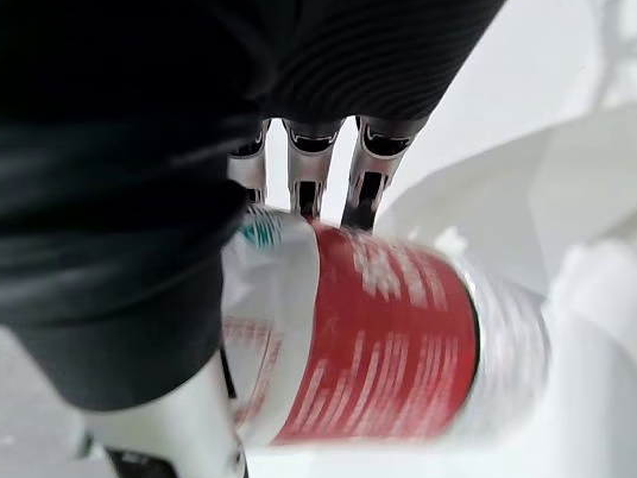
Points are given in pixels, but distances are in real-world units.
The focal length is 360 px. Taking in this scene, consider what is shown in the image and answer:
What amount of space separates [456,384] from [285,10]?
141mm

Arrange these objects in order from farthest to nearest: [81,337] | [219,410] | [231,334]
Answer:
[231,334] > [219,410] > [81,337]

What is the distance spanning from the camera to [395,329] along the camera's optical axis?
0.128 m

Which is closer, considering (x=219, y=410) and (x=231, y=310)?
(x=219, y=410)

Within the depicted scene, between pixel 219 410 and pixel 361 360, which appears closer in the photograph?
pixel 219 410

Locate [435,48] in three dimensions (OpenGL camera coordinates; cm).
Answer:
(2.1, 3.5, -6.8)

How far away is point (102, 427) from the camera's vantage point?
64 mm

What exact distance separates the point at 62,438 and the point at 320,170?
13.5cm

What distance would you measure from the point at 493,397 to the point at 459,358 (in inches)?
1.32

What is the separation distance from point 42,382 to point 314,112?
0.109 m

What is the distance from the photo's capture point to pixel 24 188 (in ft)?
0.145

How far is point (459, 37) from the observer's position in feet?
0.224

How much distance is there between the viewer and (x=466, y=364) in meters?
0.145

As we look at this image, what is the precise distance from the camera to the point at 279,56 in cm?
6.2

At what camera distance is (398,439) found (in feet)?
0.480

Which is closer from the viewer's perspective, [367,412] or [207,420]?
[207,420]

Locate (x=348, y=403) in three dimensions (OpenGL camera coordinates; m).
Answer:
(0.010, -0.055, -0.120)

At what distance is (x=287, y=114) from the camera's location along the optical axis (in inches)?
3.30

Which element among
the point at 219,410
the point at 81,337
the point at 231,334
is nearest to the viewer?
the point at 81,337

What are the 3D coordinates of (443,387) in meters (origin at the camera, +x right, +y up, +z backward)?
(0.047, -0.057, -0.142)

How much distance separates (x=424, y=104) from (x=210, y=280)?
2.49 inches

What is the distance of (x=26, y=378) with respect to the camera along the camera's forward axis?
9.7 centimetres

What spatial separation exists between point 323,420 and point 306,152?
3.65 inches
